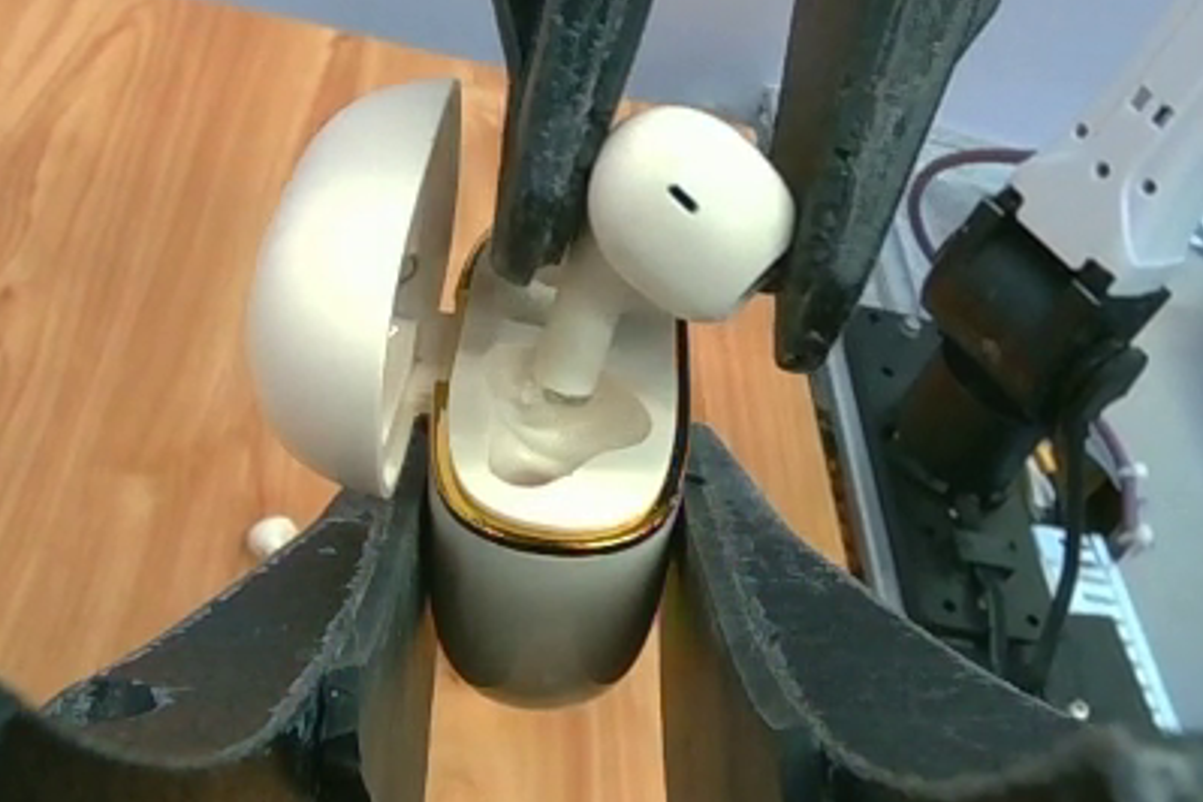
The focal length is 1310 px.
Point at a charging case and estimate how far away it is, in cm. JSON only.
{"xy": [372, 360], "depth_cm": 10.1}
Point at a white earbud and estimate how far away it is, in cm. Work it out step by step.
Pixel: (682, 239)
Edges: (580, 238), (750, 293)
Span in the image = √((750 - 580)² + (293 - 238)²) = 179 px
Actual span ≈ 1.4 cm
Distance from the camera = focal length × actual span / span in the image = 1310 × 1.4 / 179 = 10.2 cm
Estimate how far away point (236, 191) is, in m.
0.630
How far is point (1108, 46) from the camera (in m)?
0.840
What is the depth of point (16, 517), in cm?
46.6
